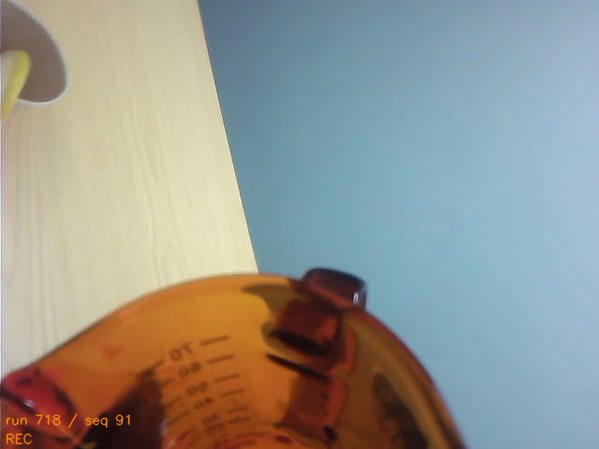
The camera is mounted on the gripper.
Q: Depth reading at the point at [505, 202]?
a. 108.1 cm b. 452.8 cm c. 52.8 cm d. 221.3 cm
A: c
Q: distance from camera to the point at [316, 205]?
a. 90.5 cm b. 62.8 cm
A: b
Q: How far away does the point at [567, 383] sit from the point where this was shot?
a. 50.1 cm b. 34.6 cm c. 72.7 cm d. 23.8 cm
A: a
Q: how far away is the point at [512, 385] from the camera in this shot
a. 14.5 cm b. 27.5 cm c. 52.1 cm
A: c
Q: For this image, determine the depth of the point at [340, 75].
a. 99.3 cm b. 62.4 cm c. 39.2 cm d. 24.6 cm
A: b
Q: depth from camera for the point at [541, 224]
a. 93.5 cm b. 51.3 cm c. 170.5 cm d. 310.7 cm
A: b
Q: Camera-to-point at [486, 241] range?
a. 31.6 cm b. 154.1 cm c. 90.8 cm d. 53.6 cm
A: d
